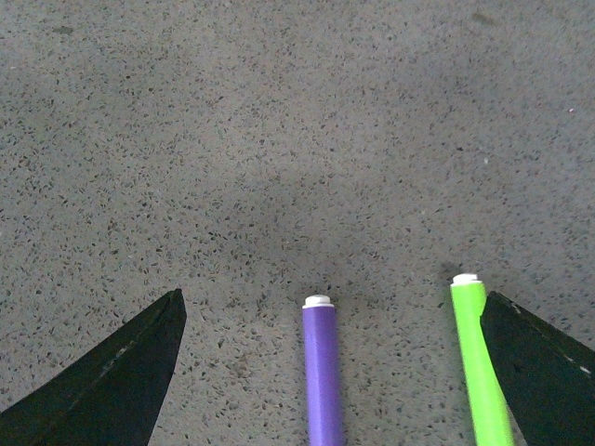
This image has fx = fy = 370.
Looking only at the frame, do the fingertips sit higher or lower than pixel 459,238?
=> lower
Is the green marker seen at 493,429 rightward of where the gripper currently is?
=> yes
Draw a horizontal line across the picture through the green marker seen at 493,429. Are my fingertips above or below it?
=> above
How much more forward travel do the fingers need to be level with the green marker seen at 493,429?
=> approx. 1.8 cm
